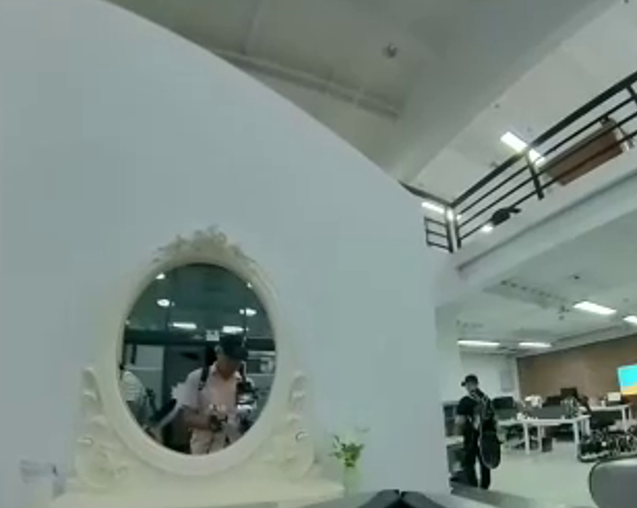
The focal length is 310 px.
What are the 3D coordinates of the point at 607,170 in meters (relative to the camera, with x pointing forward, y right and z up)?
(1.979, 2.313, 0.878)

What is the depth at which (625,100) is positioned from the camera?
212.7 centimetres

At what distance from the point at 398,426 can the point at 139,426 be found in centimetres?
82.8

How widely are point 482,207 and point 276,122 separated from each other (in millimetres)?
3492

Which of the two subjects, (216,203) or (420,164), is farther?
(420,164)

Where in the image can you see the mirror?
(199, 354)

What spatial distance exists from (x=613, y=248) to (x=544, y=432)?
4.199m

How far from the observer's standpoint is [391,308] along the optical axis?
1188 mm

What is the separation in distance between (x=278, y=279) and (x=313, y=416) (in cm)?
45.7

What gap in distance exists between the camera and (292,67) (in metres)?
4.741

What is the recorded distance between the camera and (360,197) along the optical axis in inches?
54.46

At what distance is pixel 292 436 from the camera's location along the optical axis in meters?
0.815

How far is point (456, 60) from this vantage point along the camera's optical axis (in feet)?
13.458

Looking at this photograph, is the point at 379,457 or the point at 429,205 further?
the point at 429,205

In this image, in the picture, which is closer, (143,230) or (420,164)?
(143,230)

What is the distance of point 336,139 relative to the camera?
149.1 centimetres

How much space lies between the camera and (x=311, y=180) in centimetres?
130.9

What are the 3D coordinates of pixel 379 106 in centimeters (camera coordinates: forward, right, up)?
(519.8, 91.9, 251.2)
